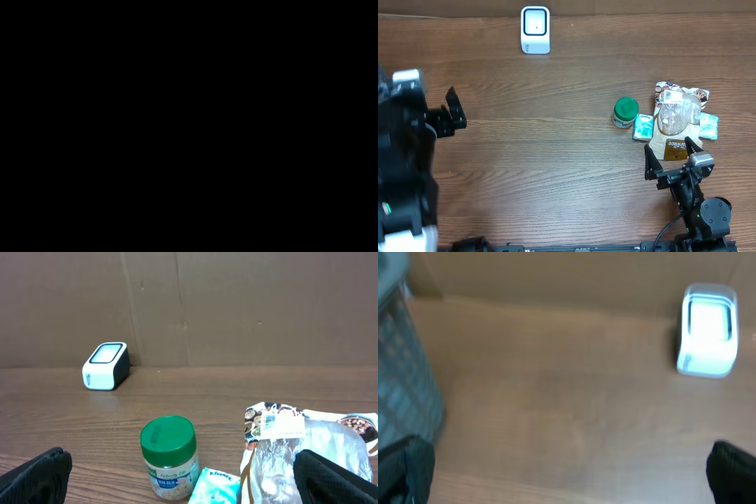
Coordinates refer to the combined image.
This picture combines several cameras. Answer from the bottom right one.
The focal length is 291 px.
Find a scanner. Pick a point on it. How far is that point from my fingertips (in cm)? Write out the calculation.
Where the fingertips would meet: at (565, 453), depth: about 9.5 cm
Scanner: at (710, 331), depth: about 47.0 cm
Ahead = object depth - fingertip depth = 47.0 - 9.5 = 37.5 cm
Right of the fingertips: about 23.2 cm
Down from the fingertips: about -6.5 cm
Straight-line distance = sqrt(ahead^2 + right^2 + down^2) = sqrt(37.5^2 + 23.2^2 + (-6.5)^2) = 44.6 cm
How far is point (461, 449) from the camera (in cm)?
43.1
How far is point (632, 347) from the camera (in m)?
0.537
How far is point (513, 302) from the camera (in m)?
0.630
